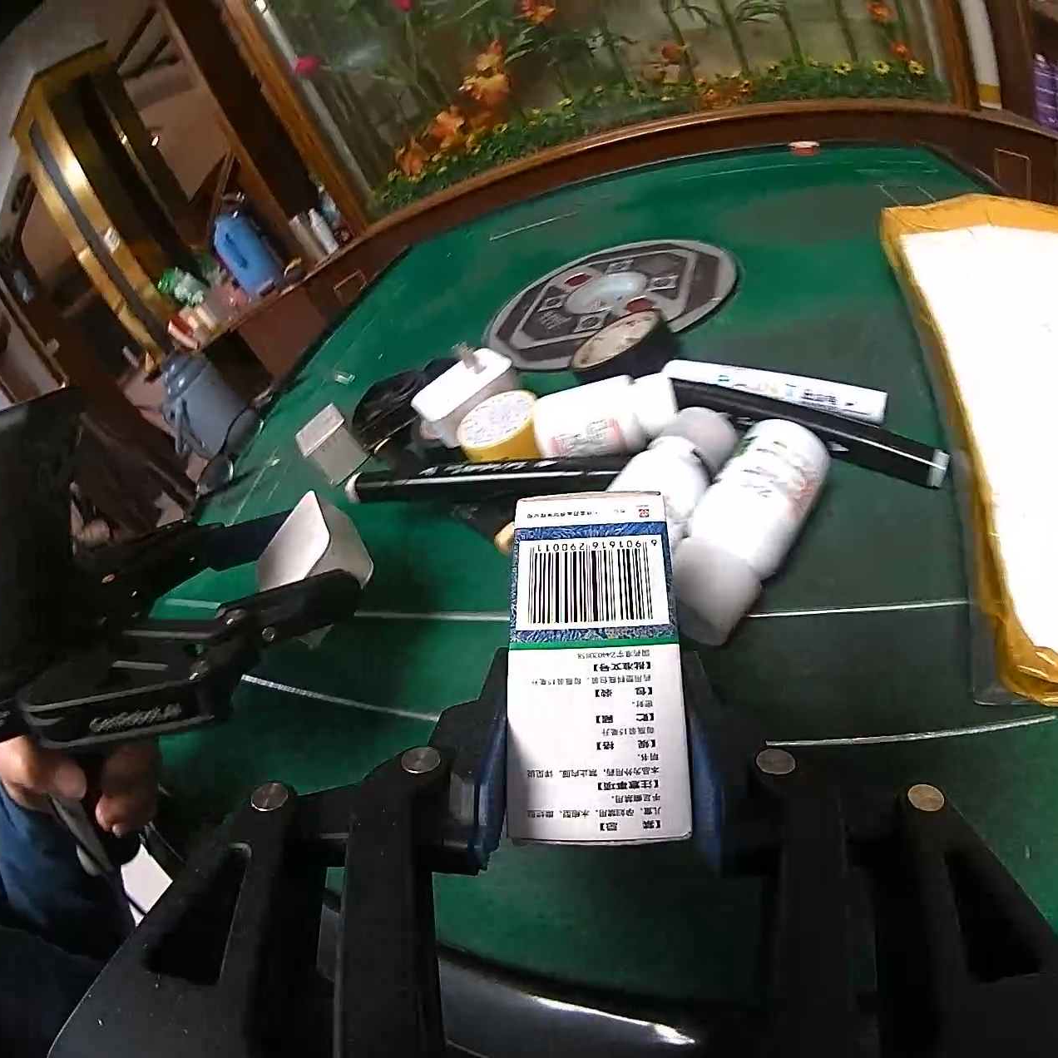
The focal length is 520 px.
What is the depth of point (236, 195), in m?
1.21
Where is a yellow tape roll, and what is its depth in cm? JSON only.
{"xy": [496, 429], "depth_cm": 22.9}
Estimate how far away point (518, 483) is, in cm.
21.6
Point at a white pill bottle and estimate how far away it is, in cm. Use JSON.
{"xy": [746, 523], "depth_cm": 16.1}
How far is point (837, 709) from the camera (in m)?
0.14
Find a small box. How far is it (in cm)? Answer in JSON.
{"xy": [325, 441], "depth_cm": 30.1}
